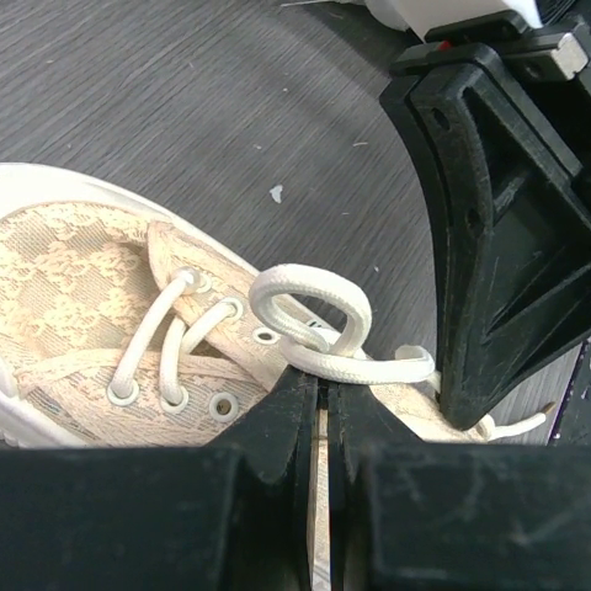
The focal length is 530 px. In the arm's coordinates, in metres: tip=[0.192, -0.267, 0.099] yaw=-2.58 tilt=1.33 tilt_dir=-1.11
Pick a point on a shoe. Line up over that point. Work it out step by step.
Shoe: pixel (85, 325)
Spot straight below the gripper: (248, 422)
Error right in the picture: about -0.065 m
Error up in the picture: about 0.020 m
Picture right, in the arm's axes = (cos(yaw), sin(yaw)) = (cos(-2.58), sin(-2.58)) = (-0.846, -0.533)
Picture up, in the arm's axes = (-sin(yaw), cos(yaw)) = (0.533, -0.846)
Move = error right * picture right + error up * picture up = -0.065 * (-0.846, -0.533) + 0.020 * (0.533, -0.846) = (0.066, 0.018) m
New position = tip + move = (0.192, -0.267) + (0.066, 0.018) = (0.258, -0.249) m
Length of the move = sqrt(0.066^2 + 0.018^2) = 0.068 m
Lined up already (within 0.02 m)? 0.068 >= 0.02, so no
